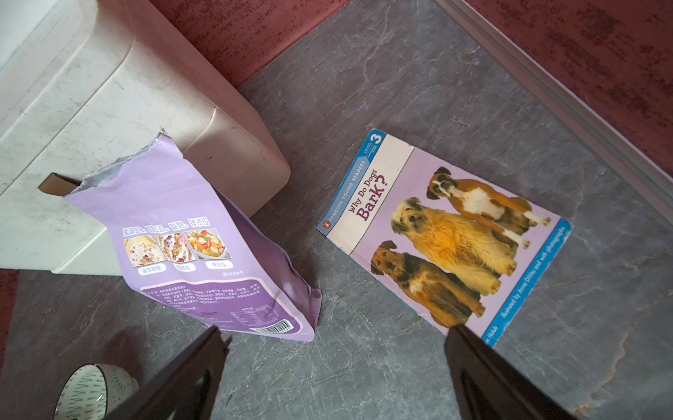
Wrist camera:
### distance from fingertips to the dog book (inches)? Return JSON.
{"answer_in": 8.3}

